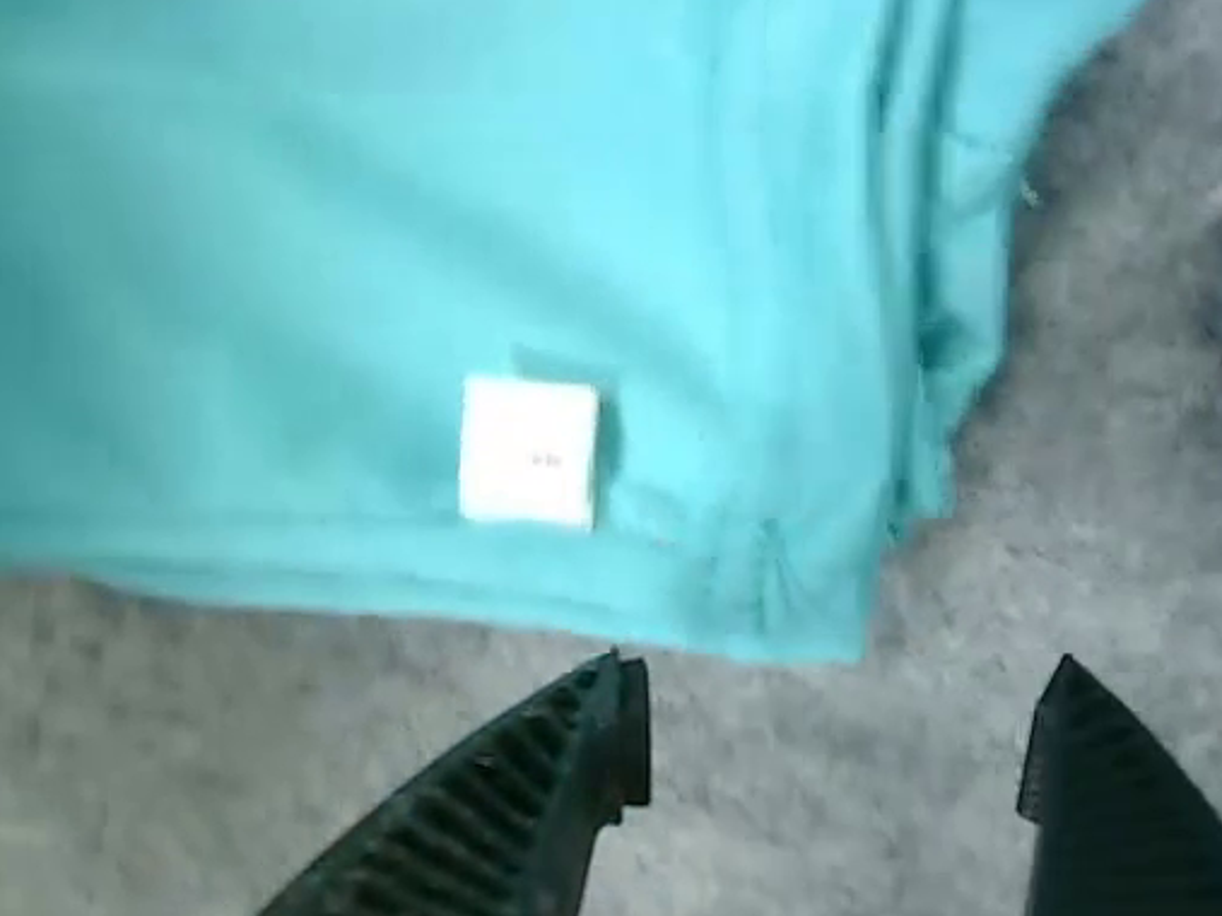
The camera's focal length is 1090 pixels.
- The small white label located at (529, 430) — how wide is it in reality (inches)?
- 0.7 in
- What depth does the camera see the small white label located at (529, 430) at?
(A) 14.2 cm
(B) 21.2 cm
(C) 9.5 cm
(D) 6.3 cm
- A
